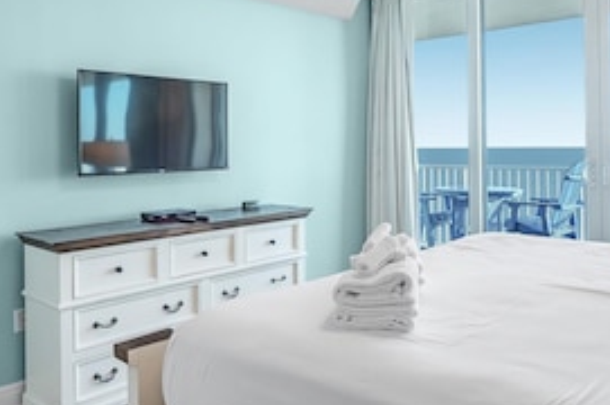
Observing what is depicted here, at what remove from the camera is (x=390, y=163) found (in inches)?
187

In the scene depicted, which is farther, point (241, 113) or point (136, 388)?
point (241, 113)

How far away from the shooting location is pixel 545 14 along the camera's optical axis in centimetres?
431

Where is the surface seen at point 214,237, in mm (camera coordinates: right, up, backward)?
(-488, -174, -3335)

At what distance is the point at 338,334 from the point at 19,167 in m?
2.17

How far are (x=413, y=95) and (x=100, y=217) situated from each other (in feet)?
8.49

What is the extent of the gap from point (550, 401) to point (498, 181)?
4.65 meters

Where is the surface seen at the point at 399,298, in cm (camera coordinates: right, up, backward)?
(25, -24, -154)

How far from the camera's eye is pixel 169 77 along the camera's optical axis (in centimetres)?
349

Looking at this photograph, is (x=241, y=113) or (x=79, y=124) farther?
(x=241, y=113)

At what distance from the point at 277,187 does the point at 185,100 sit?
1.08 m

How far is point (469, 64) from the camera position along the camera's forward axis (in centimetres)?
441

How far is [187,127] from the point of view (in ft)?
11.6

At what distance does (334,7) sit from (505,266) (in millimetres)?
2746

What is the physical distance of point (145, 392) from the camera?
67.4 inches

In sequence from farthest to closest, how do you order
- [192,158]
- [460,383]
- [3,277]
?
[192,158] → [3,277] → [460,383]

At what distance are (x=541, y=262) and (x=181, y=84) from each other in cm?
225

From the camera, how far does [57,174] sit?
313cm

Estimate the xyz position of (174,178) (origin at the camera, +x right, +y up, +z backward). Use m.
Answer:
(-0.79, 0.17, -3.64)

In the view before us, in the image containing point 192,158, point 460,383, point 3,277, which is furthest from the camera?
point 192,158

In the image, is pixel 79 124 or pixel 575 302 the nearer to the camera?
pixel 575 302

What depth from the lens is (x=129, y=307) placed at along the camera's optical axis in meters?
2.98

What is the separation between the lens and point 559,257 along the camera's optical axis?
2.35 m
